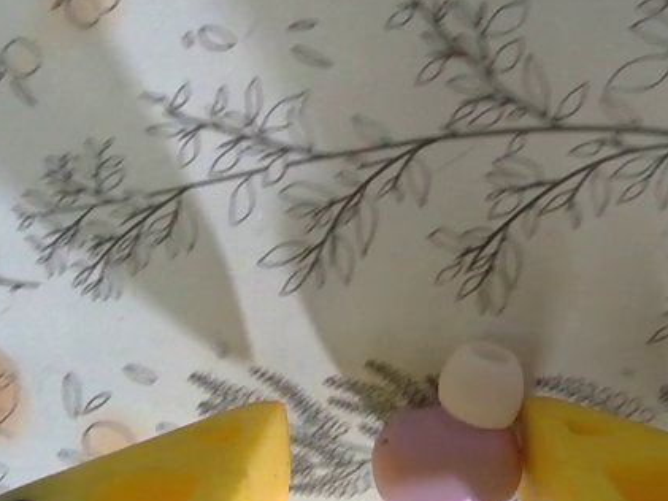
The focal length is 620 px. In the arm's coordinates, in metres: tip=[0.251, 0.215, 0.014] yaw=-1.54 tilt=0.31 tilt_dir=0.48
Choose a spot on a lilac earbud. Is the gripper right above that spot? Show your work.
Lilac earbud: pixel (441, 465)
Where the gripper would land: (402, 430)
Error right in the picture ≈ 0.006 m
Error up in the picture ≈ -0.002 m
Picture right, in the arm's axes = (cos(yaw), sin(yaw)) = (cos(-1.54), sin(-1.54)) = (0.031, -1.000)
Picture up, in the arm's axes = (-sin(yaw), cos(yaw)) = (1.000, 0.031)
Move = error right · picture right + error up · picture up = 0.006 · (0.031, -1.000) + (-0.002) · (1.000, 0.031) = (-0.002, -0.006) m
Goal = tip + move = (0.251, 0.215) + (-0.002, -0.006) = (0.249, 0.209) m
Distance to move = √((-0.002)² + (-0.006)²) = 0.006 m
Lined up (within 0.02 m)? 0.006 < 0.02, so yes
